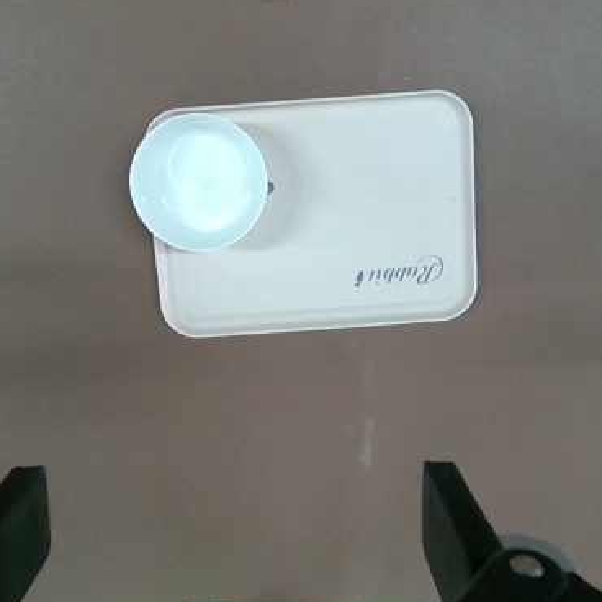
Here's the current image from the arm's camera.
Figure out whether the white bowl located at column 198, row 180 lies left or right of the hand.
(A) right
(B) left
B

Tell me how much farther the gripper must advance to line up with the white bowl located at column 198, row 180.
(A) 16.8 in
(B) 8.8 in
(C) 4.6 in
A

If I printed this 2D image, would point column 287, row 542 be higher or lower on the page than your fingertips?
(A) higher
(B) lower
B

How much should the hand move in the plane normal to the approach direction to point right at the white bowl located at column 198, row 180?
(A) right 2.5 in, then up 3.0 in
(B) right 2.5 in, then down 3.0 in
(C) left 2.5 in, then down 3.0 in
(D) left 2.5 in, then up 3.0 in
D

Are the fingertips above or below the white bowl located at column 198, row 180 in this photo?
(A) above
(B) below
B

